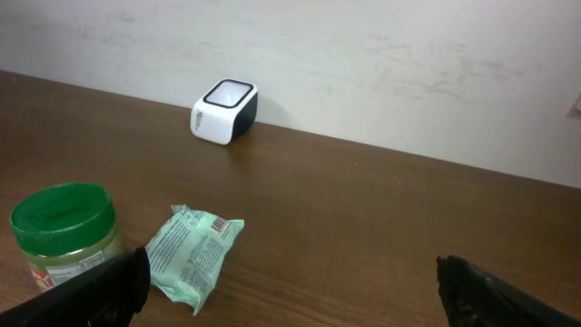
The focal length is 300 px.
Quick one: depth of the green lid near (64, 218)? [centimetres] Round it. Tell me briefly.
The distance from the camera to the green lid near (64, 218) is 21 centimeters.

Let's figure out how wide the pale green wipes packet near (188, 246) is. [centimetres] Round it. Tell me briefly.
Width-wise, the pale green wipes packet near (188, 246) comes in at 7 centimeters.

